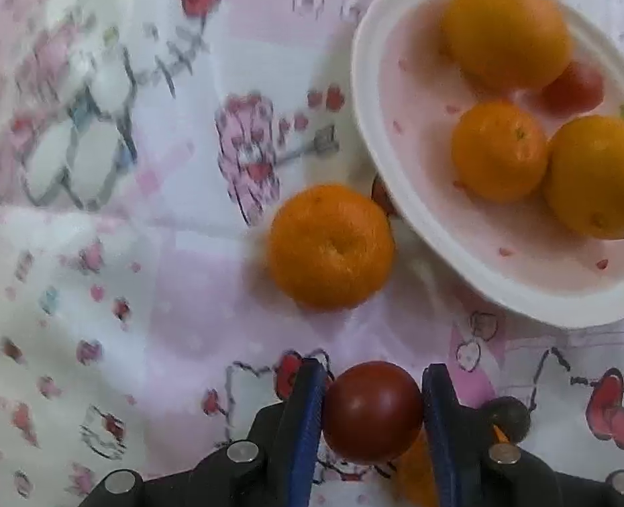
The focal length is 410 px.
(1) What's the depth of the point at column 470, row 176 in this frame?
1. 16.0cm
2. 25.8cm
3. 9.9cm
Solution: 1.
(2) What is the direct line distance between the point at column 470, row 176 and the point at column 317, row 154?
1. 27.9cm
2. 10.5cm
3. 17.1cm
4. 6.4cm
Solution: 4.
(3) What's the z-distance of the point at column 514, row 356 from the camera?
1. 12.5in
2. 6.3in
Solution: 2.
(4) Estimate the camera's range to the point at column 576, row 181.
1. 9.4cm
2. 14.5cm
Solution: 2.
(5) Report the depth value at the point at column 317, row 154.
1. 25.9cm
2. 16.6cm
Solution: 2.
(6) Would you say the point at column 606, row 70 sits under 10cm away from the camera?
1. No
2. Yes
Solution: 1.
